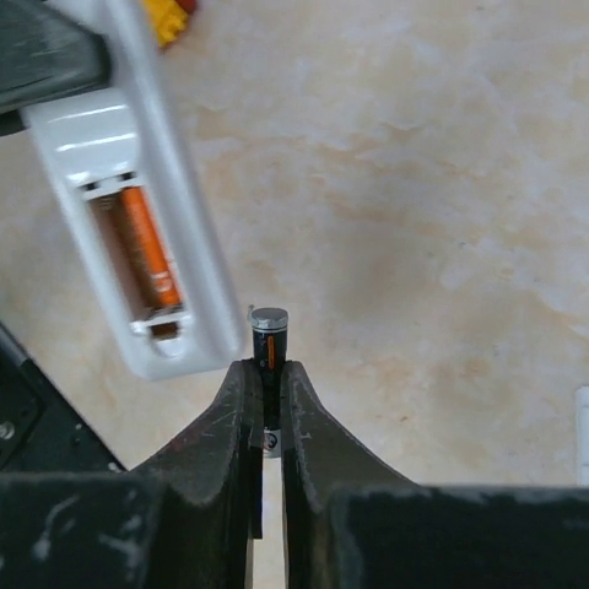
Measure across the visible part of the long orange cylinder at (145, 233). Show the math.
Real size ≈ 4.2 cm
Opposite edges: (129, 188), (171, 306)
Size in pixels = sqrt((171 - 129)^2 + (306 - 188)^2) = 125 px
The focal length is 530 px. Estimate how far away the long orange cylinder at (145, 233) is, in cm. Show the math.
Distance = focal length * real size / size in pixels = 530 * 4.2 / 125 = 17.8 cm
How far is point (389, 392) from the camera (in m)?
0.323
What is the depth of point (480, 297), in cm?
31.0
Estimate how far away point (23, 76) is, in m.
0.152
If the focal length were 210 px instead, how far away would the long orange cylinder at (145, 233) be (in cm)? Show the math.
Distance = focal length * real size / size in pixels = 210 * 4.2 / 125 = 7.1 cm
